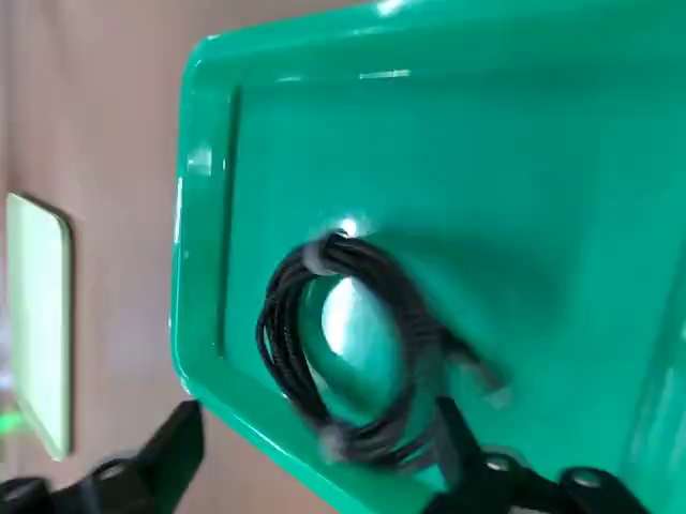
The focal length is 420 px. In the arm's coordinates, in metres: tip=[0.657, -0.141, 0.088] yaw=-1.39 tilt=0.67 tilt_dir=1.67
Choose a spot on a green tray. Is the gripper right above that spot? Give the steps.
Green tray: pixel (496, 139)
Going straight down, the gripper lands at: (398, 366)
Gap right in the image ≈ 0.035 m
Gap up in the image ≈ 0.107 m
Image right, in the arm's axes = (cos(yaw), sin(yaw)) = (cos(-1.39), sin(-1.39)) = (0.180, -0.984)
Image up, in the arm's axes = (-sin(yaw), cos(yaw)) = (0.984, 0.180)
Move = gap right * image right + gap up * image up = 0.035 * (0.180, -0.984) + 0.107 * (0.984, 0.180) = (0.112, -0.015) m
New position = tip + move = (0.657, -0.141) + (0.112, -0.015) = (0.769, -0.156) m
Distance to move = sqrt(0.112^2 + (-0.015)^2) = 0.113 m
Lined up (within 0.02 m)? 0.113 >= 0.02, so no
